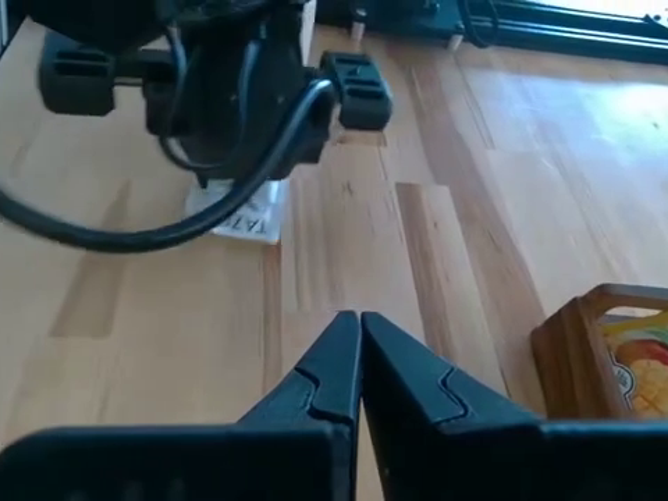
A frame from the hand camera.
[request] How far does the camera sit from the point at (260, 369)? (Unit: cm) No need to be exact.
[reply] ~25 cm.
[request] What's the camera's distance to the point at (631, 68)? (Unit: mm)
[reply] ~520 mm.
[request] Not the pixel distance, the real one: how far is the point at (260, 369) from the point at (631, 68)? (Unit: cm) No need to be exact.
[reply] ~54 cm.
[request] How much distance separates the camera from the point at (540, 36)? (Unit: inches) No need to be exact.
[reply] ~20 in.
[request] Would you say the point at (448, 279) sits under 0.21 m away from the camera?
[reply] No.
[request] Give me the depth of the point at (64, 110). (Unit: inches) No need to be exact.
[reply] ~8 in.
